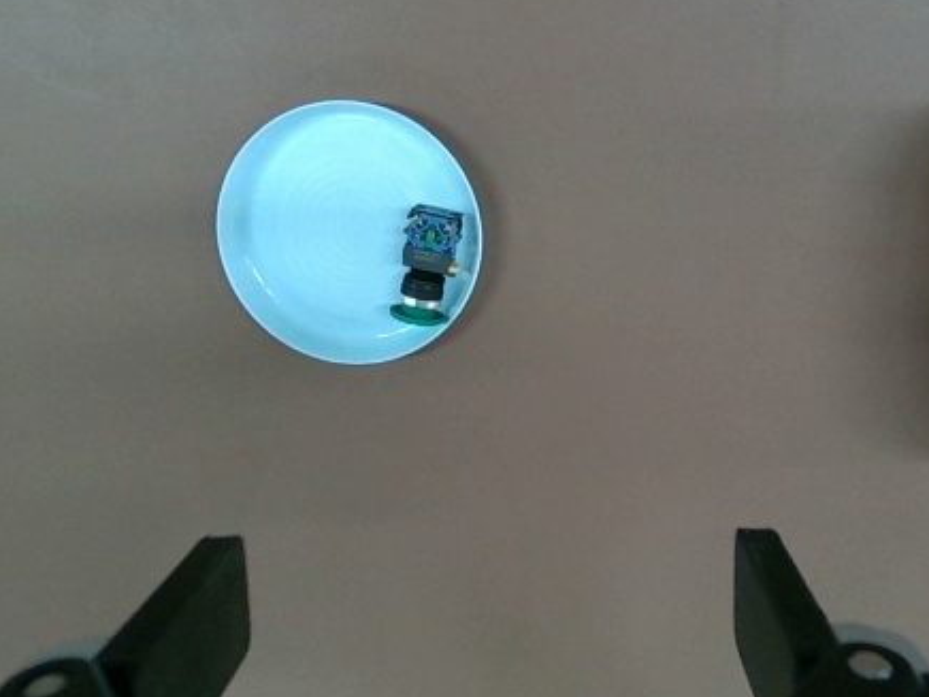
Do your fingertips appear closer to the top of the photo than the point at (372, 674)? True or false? true
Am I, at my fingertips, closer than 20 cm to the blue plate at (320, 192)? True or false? false
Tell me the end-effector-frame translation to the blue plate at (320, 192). left: 14.9 cm / up: 5.5 cm / forward: 41.8 cm
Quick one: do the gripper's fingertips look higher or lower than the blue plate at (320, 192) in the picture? lower
